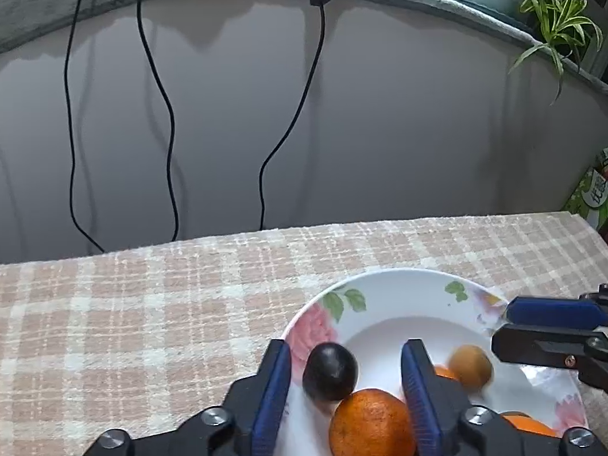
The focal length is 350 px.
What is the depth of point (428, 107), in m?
0.427
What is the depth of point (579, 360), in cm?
12.1
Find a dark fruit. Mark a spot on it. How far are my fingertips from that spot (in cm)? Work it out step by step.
Where the fingertips would meet: pixel (345, 350), depth ≈ 13.1 cm
Dark fruit: pixel (329, 378), depth ≈ 13.4 cm
Forward = object depth - fingertip depth = 13.4 - 13.1 = 0.3 cm
Right of the fingertips ≈ -0.6 cm
Down from the fingertips ≈ 1.3 cm
Distance = sqrt(forward^2 + right^2 + down^2) = sqrt(0.3^2 + (-0.6)^2 + 1.3^2) = 1.5 cm
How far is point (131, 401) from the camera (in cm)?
13.9
